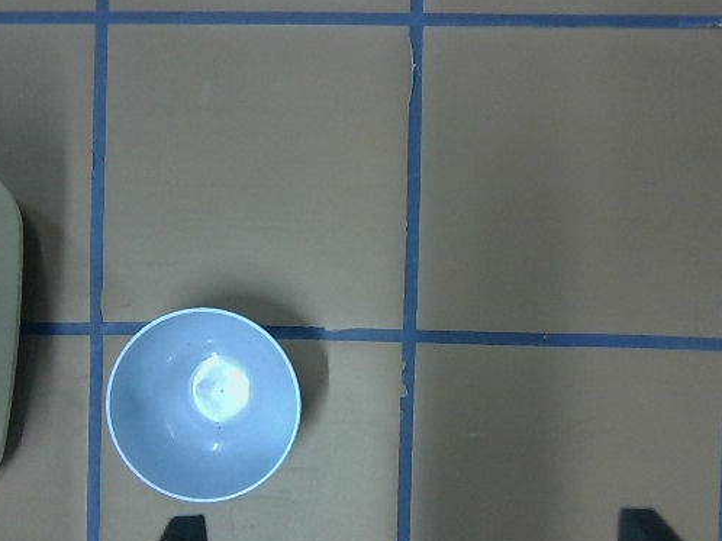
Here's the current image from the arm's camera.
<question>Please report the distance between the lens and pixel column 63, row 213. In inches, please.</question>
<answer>19.8in</answer>
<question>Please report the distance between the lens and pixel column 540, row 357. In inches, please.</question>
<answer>19.4in</answer>
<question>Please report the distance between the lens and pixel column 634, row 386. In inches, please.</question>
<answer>19.4in</answer>
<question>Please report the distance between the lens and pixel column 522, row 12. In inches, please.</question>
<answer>19.2in</answer>
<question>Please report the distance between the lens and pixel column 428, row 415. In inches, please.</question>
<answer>19.4in</answer>
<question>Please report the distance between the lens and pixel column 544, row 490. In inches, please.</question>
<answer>19.4in</answer>
